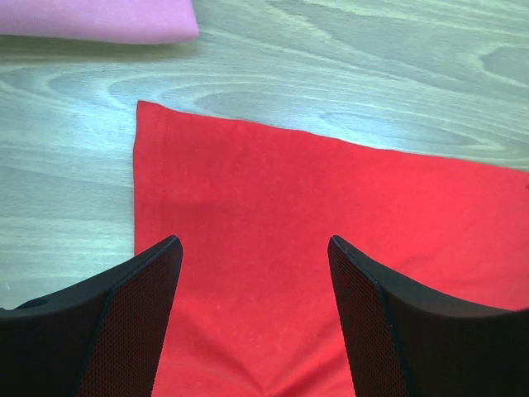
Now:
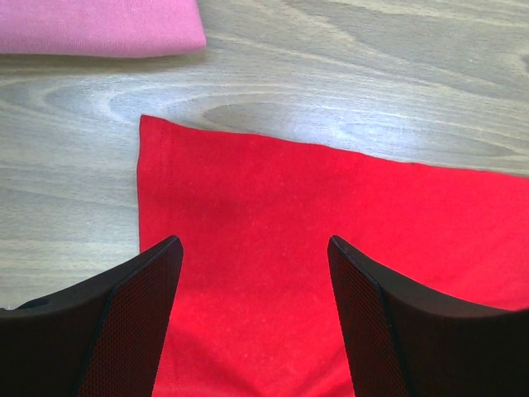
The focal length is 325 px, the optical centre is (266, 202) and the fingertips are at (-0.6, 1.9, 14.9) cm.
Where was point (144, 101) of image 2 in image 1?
[141, 88]
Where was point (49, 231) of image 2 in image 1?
[48, 209]
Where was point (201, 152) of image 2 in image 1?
[193, 136]
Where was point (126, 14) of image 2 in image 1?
[128, 3]
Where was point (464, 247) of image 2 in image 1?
[437, 229]
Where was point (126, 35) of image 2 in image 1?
[127, 22]
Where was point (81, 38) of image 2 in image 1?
[88, 23]
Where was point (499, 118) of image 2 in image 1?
[463, 111]
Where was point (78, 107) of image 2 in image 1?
[79, 93]
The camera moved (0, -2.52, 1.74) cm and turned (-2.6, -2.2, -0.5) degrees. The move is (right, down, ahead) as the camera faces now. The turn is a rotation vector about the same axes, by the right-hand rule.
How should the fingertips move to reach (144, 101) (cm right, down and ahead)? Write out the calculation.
Match in image 1: (141, 88)
Lens distortion: small
Without the rotation = (141, 88) rotated by (2.6, 2.2, 0.5) degrees = (154, 72)
Parallax in y = 72 - 101 = -29 px
Pixels from centre = 72 - 202 = -130 px
Depth = (focal length × move down - pixels from centre × move ahead) / parallax = (325 × (-2.52) - (-130) × 1.74) / (-29) = (-819 - (-226.2)) / (-29) = -592.8 / (-29) = 20.4 cm
Right of the camera = (x - centre x) × depth / focal length = (144 - 266) × 20.4 / 325 = -7.7 cm
Down from the camera = (y - centre y) × depth / focal length = (101 - 202) × 20.4 / 325 = -6.3 cm
From the fingertips = (right, down, depth) - fingertips = (-7.7, -6.3, 20.4) - (-0.6, 1.9, 14.9) = (-7.1, -8.2, 5.5) cm
Would closing now pinch that exact spot? no
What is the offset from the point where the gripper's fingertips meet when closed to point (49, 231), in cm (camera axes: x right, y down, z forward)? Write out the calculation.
Match in image 1: (48, 209)
Lens distortion: small
Without the rotation = (48, 209) rotated by (2.6, 2.2, 0.5) degrees = (66, 192)
Parallax in y = 192 - 231 = -39 px
Pixels from centre = 192 - 202 = -10 px
Depth = (focal length × move down - pixels from centre × move ahead) / parallax = (325 × (-2.52) - (-10) × 1.74) / (-39) = (-819 - (-17.4)) / (-39) = -801.6 / (-39) = 20.6 cm
Right of the camera ≈ -14.0 cm
Down from the camera ≈ 1.9 cm
From the fingertips = (right, down, depth) - fingertips = (-14.0, 1.9, 20.6) - (-0.6, 1.9, 14.9) = (-13.4, 0.0, 5.7) cm
Would closing now pinch that exact spot? no
